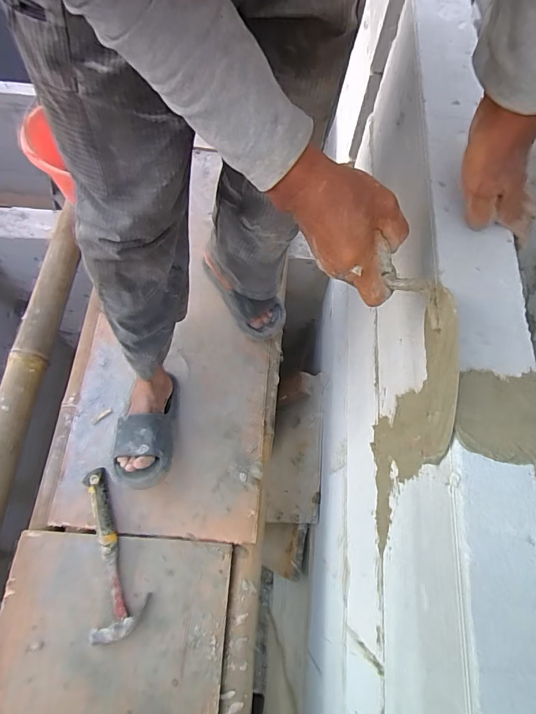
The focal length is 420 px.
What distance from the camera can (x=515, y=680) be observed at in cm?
26.2

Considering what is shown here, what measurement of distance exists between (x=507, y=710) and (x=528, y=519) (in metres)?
0.116

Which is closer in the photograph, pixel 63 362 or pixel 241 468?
pixel 241 468

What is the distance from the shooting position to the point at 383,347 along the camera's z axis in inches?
21.21

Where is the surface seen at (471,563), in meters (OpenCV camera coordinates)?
(0.140, 0.142, 0.286)

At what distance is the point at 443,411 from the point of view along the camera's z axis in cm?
33.3

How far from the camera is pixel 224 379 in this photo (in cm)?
90.4

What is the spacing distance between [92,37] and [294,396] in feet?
3.075

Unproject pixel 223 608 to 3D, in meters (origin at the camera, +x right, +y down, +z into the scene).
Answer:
(-0.078, 0.446, 0.737)

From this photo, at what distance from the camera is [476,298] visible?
0.370m

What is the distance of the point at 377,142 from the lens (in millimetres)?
689

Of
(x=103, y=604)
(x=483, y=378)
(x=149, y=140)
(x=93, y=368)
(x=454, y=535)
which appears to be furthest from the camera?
(x=93, y=368)

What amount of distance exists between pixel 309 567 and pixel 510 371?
87.9 centimetres

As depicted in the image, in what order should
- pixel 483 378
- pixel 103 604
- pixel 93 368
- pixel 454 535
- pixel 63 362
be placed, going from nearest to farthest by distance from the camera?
pixel 454 535
pixel 483 378
pixel 103 604
pixel 93 368
pixel 63 362

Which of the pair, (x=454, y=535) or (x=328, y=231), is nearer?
(x=454, y=535)

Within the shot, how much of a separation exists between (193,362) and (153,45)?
2.213ft

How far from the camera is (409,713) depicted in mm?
358

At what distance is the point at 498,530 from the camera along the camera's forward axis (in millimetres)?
296

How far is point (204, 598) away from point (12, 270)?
3.464ft

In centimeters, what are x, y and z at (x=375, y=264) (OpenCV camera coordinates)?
(8.9, -7.7, 34.7)

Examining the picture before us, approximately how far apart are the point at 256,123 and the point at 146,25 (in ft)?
0.299

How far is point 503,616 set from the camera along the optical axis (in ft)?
0.904

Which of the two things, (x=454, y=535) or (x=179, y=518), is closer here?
(x=454, y=535)
